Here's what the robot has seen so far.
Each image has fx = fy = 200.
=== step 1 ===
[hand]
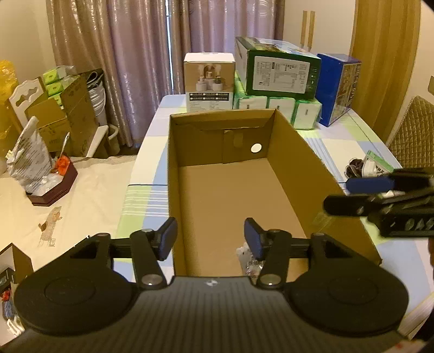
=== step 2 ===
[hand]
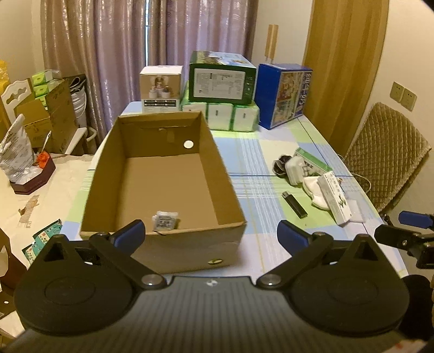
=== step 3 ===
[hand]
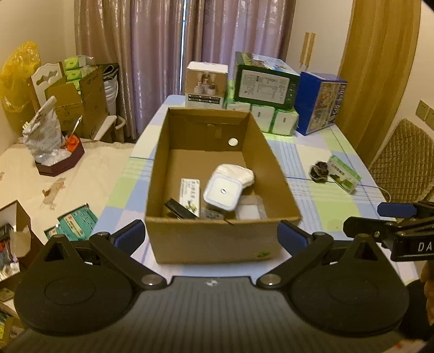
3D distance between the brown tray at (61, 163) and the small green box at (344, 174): 117.3 cm
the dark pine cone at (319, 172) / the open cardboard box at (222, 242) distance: 38.6 cm
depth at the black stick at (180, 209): 36.8 cm
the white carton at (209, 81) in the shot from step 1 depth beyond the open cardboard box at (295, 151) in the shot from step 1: 16.8 cm
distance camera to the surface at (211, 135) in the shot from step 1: 39.9 cm
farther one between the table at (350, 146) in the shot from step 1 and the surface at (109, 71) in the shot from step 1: the surface at (109, 71) in the shot from step 1
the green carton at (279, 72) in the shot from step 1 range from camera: 45.4 cm
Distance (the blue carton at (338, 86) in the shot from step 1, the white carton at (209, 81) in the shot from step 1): 38.9 cm
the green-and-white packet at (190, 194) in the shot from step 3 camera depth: 41.2 cm
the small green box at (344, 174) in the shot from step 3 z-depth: 49.3 cm
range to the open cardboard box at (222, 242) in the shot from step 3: 27.3 cm
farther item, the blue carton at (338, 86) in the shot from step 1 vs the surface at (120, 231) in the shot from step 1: the blue carton at (338, 86) in the shot from step 1
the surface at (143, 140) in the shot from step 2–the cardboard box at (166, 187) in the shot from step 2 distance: 14.6 cm
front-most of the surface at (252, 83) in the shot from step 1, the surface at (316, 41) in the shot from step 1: the surface at (252, 83) in the shot from step 1
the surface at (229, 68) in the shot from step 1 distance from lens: 47.9 cm
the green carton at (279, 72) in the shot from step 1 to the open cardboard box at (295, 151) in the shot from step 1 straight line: 25.2 cm
